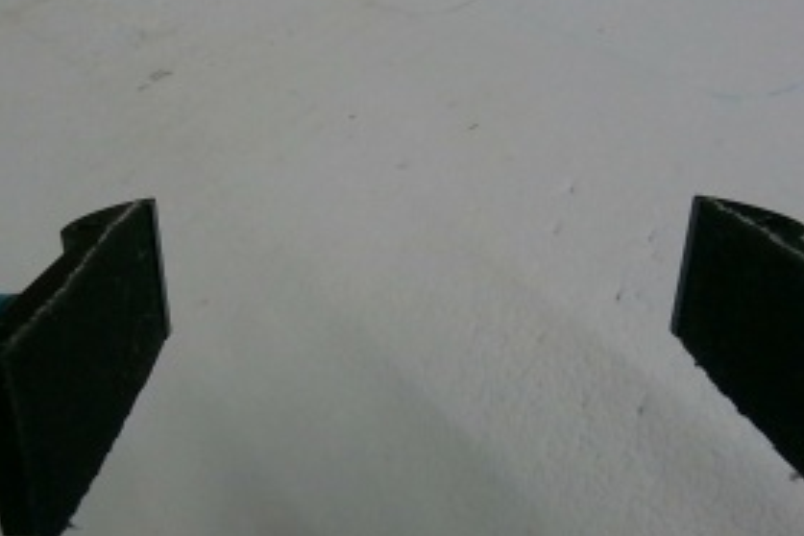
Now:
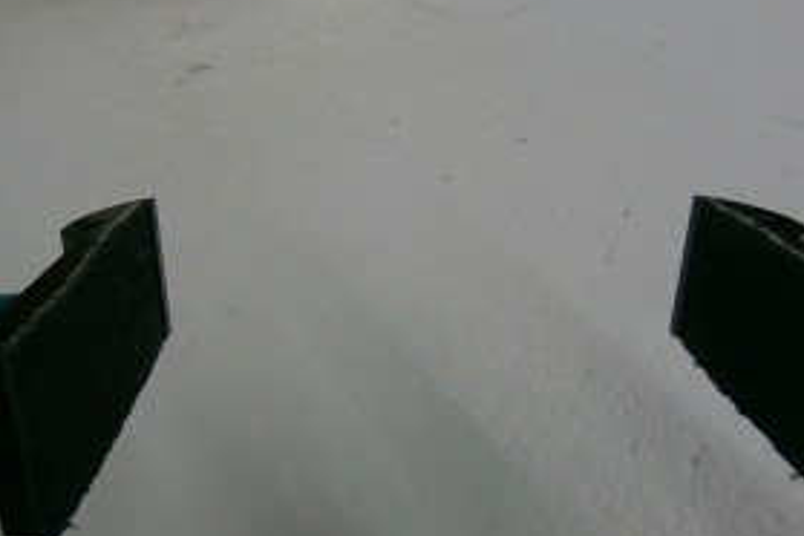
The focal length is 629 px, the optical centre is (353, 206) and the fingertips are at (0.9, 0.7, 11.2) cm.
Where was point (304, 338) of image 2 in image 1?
[275, 325]
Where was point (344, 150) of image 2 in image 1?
[305, 144]
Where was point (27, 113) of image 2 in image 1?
out of view
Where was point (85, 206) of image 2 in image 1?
[71, 207]
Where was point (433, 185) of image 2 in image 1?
[391, 174]
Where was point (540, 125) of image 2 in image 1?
[490, 111]
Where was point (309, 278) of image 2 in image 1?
[277, 267]
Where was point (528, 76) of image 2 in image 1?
[478, 65]
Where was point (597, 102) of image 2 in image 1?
[544, 87]
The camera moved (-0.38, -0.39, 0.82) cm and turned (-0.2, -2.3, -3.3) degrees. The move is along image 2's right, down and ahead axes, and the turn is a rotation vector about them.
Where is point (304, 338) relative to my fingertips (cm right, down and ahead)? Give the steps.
Same point in image 1: (275, 325)
Lens distortion: small
Corrected for the turn = (275, 325) rotated by (0.2, 2.3, 3.3) degrees = (294, 318)
Disparity in y = 318 - 338 = -20 px
Pixels from centre = 318 - 206 = 112 px
Depth = (focal length × move down - pixels from centre × move ahead) / disparity = (629 × (-0.39) - 112 × 0.82) / (-20) = (-245.31 - 91.84) / (-20) = -337.15 / (-20) = 16.9 cm
Right of the camera = (x - centre x) × depth / focal length = (304 - 353) × 16.9 / 629 = -1.3 cm
Down from the camera = (y - centre y) × depth / focal length = (338 - 206) × 16.9 / 629 = 3.5 cm
From the fingertips = (right, down, depth) - fingertips = (-1.3, 3.5, 16.9) - (0.9, 0.7, 11.2) = (-2.2, 2.8, 5.7) cm
Between the fingers? no
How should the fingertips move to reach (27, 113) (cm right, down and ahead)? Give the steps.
Same point in image 1: out of view, so can't triangulate
Depth by eye ≈ 22.9 cm
Right of the camera = (x - centre x) × depth / focal length = (27 - 353) × 22.9 / 629 = -11.9 cm
Down from the camera = (y - centre y) × depth / focal length = (113 - 206) × 22.9 / 629 = -3.4 cm
From the fingertips = (right, down, depth) - fingertips = (-11.9, -3.4, 22.9) - (0.9, 0.7, 11.2) = (-12.8, -4.1, 11.7) cm
Between the fingers? no
